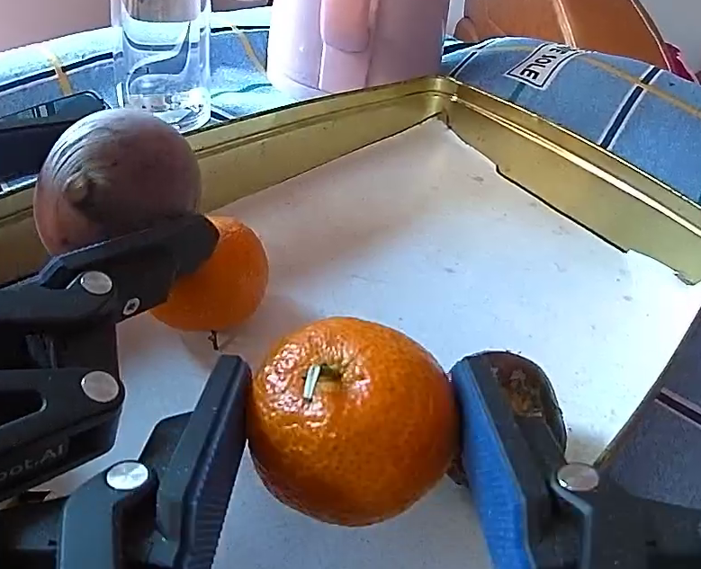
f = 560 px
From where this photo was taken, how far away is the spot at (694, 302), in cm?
22.9cm.

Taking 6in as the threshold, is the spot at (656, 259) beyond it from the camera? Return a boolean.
True

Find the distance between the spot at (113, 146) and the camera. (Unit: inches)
5.4in, roughly.

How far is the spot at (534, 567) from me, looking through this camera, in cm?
It's roughly 6.6cm from the lens.

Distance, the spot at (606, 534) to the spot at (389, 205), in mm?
roughly 223mm

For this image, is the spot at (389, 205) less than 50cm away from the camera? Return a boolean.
True

